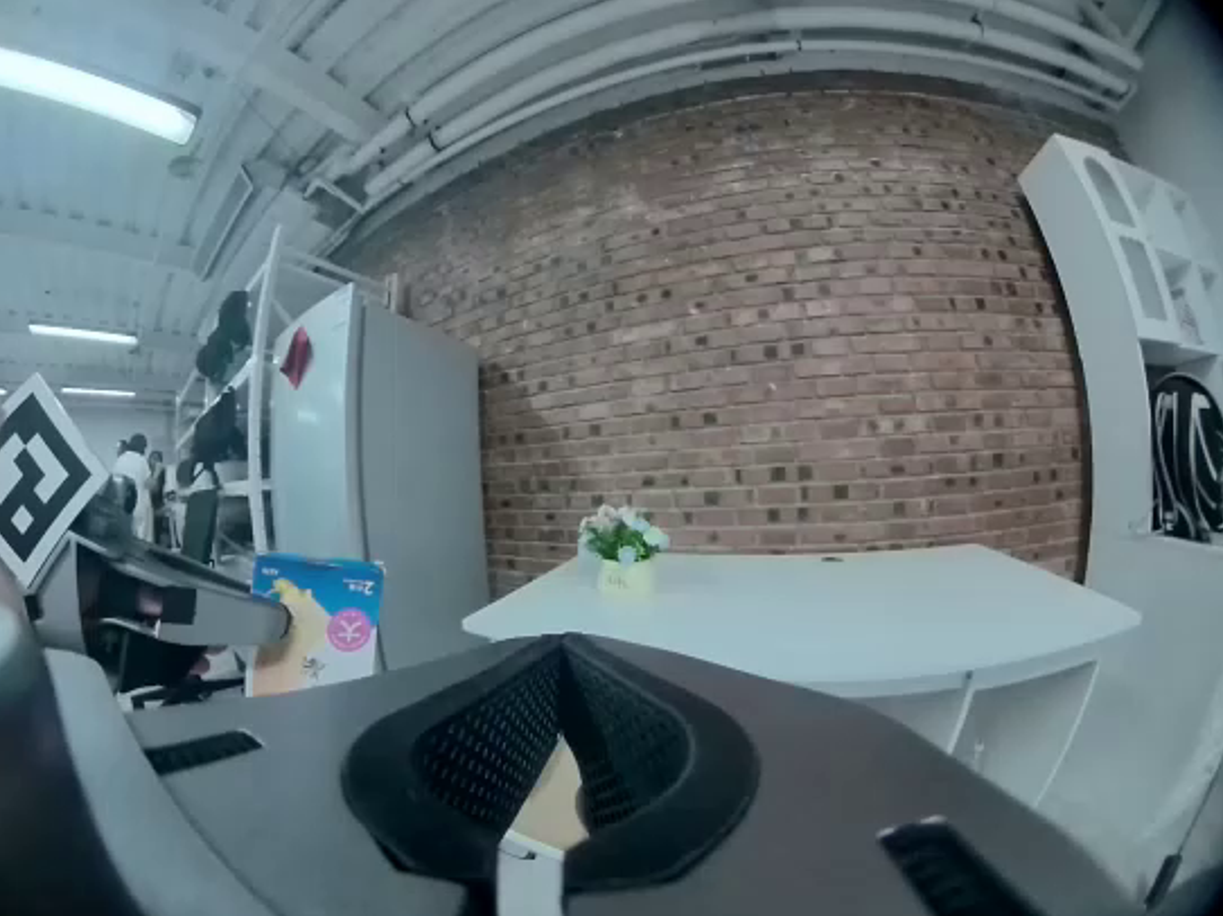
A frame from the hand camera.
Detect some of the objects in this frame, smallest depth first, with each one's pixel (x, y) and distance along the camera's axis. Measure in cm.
- white flower pot: [635, 580]; 66.0 cm
- white refrigerator: [375, 438]; 78.9 cm

